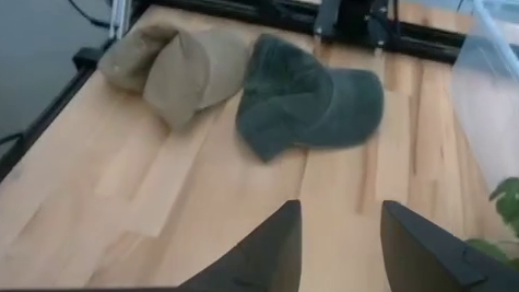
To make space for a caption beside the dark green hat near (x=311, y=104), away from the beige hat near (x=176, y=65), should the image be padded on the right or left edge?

Right.

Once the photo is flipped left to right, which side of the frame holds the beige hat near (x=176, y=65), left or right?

Right.

